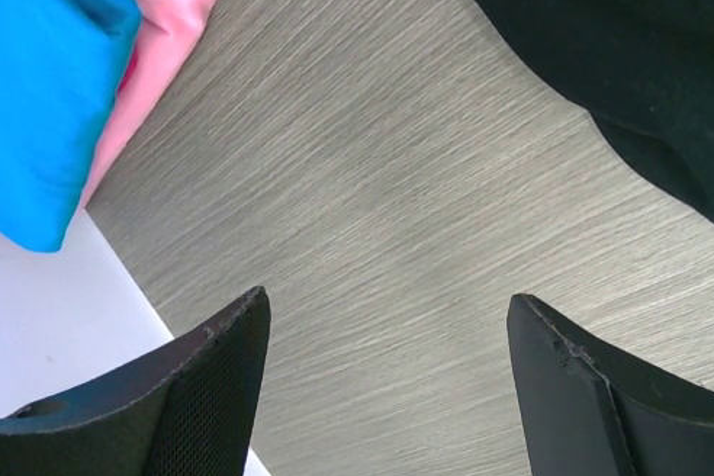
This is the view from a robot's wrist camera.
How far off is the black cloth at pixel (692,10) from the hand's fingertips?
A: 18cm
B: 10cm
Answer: A
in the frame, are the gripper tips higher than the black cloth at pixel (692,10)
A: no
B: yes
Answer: A
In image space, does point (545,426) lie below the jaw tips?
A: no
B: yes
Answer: B
